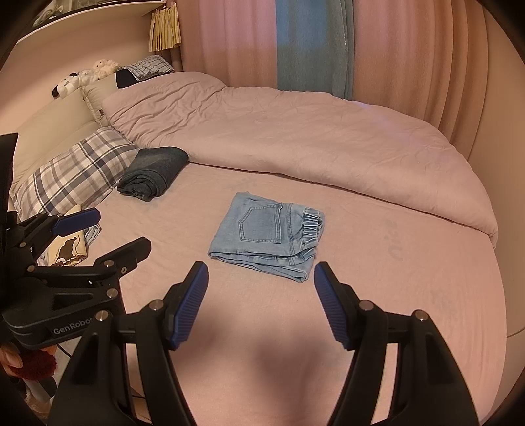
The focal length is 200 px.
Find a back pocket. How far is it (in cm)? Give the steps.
Position in the image: (259, 225)
Edge pixels: (239, 221), (280, 223)
Span in the image = sqrt((280 - 239)^2 + (223 - 221)^2) = 41 px
Actual span ≈ 9.5 cm
Depth = focal length * actual span / span in the image = 200 * 9.5 / 41 = 46.3 cm
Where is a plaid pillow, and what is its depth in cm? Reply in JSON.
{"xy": [95, 175], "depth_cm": 55.8}
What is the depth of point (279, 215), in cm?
44.1
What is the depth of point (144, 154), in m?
0.63
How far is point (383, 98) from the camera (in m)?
0.90
